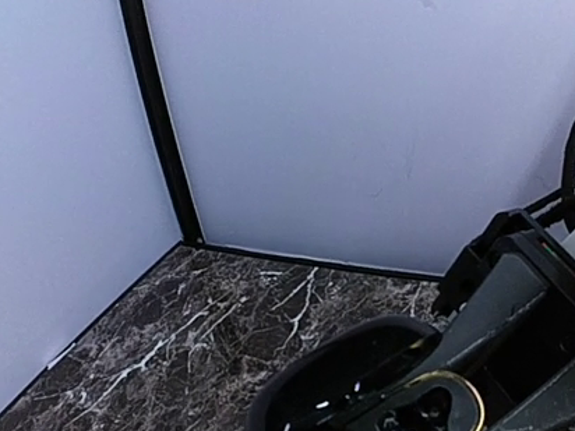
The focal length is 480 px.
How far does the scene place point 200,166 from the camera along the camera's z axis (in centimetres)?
90.5

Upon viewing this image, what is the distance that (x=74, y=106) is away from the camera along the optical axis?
0.711m

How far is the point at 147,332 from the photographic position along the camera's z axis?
27.57 inches

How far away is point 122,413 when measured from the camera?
563 mm

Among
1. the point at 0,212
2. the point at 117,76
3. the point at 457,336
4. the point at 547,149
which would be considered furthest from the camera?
the point at 117,76

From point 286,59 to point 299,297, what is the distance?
1.179 feet

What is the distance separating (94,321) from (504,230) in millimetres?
735

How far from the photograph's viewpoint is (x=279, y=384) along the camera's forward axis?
10.8 cm

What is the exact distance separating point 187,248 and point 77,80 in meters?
0.370

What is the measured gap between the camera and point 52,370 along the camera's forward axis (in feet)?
2.141

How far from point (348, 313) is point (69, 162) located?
49.1cm

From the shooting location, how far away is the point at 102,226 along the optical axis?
786 millimetres

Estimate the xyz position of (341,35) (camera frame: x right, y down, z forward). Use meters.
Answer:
(0.072, -0.253, 0.638)

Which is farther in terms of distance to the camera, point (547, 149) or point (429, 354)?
point (547, 149)

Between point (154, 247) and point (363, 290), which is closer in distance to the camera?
point (363, 290)

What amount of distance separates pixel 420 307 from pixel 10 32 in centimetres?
70.9

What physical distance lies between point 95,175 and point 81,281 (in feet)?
0.583

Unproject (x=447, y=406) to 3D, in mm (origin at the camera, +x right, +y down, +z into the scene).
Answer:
(38, 47, 106)

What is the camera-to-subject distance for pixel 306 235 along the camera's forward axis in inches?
33.93

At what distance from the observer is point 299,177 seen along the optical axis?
803mm

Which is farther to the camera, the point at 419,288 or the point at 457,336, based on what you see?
the point at 419,288

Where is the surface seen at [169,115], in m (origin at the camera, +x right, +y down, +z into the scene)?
(-0.225, -0.188, 0.876)

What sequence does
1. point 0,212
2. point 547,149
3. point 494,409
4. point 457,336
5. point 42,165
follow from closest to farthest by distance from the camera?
point 457,336
point 494,409
point 547,149
point 0,212
point 42,165
